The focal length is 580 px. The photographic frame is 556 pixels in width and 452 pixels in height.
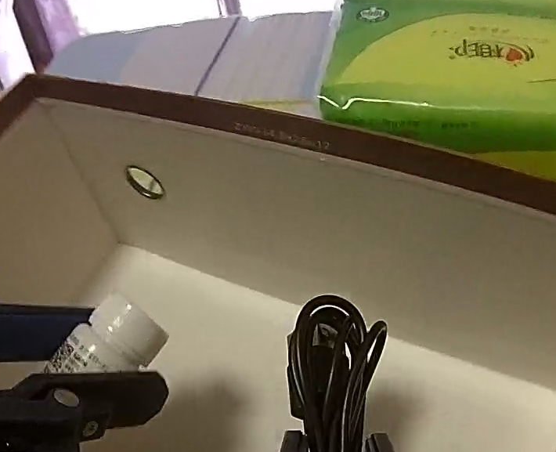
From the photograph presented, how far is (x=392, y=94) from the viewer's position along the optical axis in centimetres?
20.2

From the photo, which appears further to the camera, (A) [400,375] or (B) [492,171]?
(A) [400,375]

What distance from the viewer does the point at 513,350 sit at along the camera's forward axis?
20.6 centimetres

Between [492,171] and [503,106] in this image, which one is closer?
[492,171]

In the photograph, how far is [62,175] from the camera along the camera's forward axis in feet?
0.867

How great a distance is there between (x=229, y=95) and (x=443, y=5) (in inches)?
6.87

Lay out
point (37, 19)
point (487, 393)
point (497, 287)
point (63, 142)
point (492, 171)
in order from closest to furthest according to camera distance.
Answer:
point (492, 171), point (497, 287), point (487, 393), point (63, 142), point (37, 19)

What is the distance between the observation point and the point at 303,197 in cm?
19.9

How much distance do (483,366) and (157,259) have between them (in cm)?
16.9

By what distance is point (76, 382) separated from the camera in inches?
5.25

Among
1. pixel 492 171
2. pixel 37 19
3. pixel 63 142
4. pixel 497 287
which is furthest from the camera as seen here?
pixel 37 19

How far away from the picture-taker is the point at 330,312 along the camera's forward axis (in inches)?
5.38

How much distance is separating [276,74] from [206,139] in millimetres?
200

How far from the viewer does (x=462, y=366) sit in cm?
22.9

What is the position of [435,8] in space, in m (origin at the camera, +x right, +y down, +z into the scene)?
(0.065, -0.096, 0.235)

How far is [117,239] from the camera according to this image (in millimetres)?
308

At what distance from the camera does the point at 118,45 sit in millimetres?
456

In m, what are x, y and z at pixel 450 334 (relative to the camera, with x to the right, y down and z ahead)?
(0.068, 0.042, 0.221)

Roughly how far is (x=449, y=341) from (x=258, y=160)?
0.343ft

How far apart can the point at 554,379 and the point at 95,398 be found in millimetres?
170

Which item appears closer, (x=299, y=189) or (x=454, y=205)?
(x=454, y=205)

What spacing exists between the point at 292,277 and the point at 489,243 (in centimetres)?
9.8

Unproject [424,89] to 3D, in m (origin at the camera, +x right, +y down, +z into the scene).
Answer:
(0.051, -0.050, 0.202)
